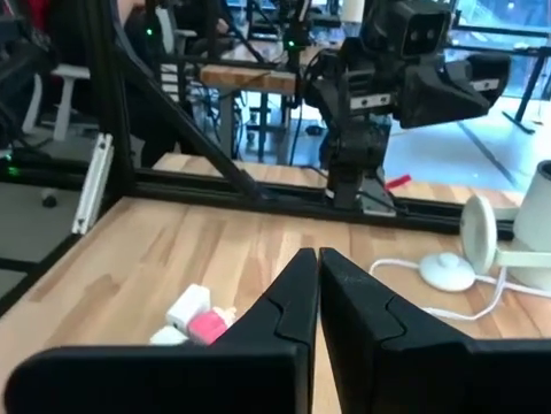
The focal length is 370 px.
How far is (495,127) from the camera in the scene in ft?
11.643

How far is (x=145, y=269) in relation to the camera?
0.472m

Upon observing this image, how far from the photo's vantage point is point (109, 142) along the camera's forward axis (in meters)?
0.568

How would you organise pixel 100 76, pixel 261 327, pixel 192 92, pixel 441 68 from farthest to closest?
1. pixel 192 92
2. pixel 100 76
3. pixel 441 68
4. pixel 261 327

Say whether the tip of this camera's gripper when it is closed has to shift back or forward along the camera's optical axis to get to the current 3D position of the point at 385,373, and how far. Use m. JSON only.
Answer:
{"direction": "back", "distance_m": 0.053}

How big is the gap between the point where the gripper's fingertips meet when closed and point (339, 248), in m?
0.430

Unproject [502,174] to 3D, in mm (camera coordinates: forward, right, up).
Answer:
(2684, 1674, 241)

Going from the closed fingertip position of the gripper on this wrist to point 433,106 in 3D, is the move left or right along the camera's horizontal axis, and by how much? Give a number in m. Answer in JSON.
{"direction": "right", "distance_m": 0.131}

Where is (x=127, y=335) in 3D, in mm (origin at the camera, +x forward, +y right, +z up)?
(386, -150, -131)

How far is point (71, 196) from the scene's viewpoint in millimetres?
658

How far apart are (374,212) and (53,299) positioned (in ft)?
1.445

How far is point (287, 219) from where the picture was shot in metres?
0.587

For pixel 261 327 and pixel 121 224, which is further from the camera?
pixel 121 224

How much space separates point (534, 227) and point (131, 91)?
578 millimetres

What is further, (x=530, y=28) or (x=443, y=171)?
(x=530, y=28)

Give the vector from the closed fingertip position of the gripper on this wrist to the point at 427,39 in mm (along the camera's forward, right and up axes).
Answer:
(239, 131, 177)

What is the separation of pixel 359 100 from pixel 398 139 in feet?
9.909

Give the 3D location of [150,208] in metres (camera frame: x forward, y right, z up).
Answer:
(0.593, -0.195, -0.003)

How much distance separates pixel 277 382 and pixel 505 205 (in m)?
0.734

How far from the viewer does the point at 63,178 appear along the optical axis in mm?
639

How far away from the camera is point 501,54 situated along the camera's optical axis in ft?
1.209

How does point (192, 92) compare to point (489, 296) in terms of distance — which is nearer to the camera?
point (489, 296)

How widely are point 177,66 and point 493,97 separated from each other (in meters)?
1.481

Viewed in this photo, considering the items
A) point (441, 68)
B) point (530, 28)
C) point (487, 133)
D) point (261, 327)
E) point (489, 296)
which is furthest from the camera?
point (530, 28)

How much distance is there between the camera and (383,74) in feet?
1.162

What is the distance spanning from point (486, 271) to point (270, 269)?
0.271m

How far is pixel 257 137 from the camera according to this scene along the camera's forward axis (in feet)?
9.489
